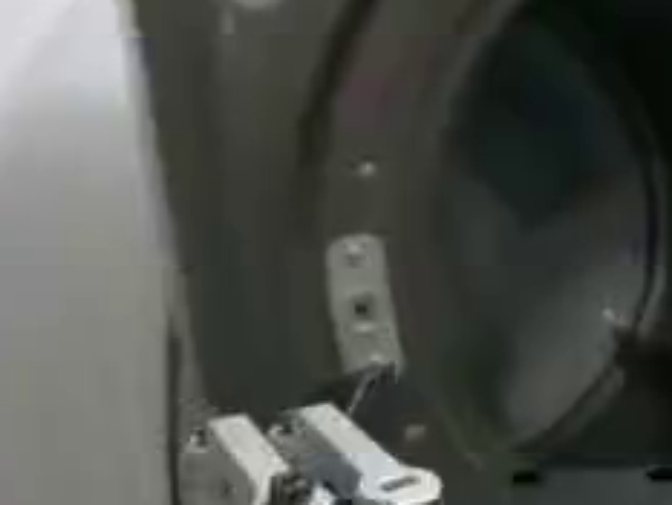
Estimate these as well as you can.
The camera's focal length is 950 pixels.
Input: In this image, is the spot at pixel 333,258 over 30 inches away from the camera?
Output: No.
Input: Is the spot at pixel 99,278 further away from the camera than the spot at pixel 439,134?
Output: Yes.
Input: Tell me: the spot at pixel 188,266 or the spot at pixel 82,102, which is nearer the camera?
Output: The spot at pixel 188,266.
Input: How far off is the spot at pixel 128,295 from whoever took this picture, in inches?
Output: 52.7 inches.
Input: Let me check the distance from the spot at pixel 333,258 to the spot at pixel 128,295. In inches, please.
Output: 32.4 inches.
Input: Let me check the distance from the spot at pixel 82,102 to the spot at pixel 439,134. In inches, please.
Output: 33.3 inches.
